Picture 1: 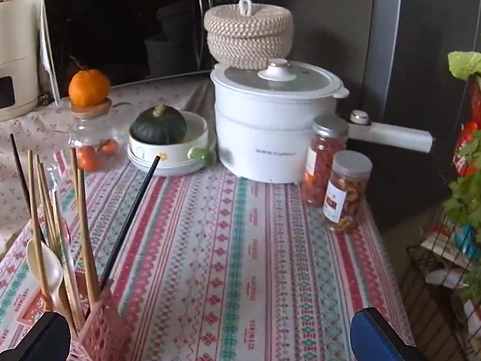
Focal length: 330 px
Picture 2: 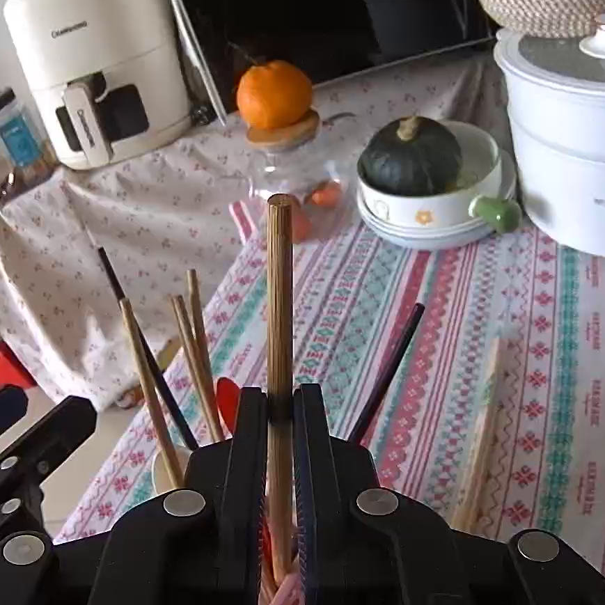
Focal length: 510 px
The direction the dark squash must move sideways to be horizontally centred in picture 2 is left.
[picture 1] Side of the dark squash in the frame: left.
